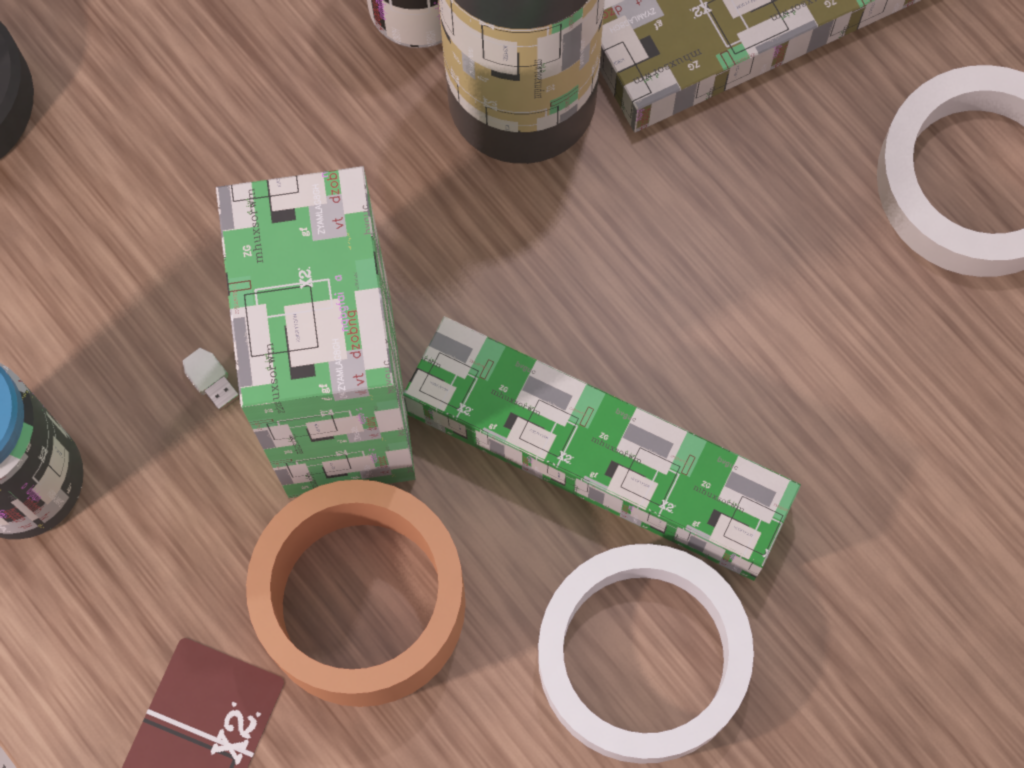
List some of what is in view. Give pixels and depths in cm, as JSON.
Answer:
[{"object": "box", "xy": [315, 329], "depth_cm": 79.8}]

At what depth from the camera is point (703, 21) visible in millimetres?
984

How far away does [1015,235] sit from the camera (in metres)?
0.956

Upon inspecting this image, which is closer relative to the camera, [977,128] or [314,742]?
[314,742]

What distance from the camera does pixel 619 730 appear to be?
89.1cm

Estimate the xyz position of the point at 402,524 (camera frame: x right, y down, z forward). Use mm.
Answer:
(-51, 65, 915)

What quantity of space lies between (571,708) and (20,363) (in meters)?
0.320

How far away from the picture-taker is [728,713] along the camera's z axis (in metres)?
0.893

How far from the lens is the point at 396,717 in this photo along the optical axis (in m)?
0.918

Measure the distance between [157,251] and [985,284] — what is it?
412 millimetres

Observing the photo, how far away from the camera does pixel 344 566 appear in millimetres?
938

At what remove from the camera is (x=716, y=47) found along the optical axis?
0.980 m

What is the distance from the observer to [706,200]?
989mm

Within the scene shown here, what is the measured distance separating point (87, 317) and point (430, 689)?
0.251 m

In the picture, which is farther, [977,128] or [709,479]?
[977,128]

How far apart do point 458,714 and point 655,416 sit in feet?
0.546

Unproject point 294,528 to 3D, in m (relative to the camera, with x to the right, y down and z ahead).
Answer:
(-0.099, 0.066, 0.894)

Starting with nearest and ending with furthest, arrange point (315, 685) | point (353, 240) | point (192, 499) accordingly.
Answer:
point (353, 240), point (315, 685), point (192, 499)
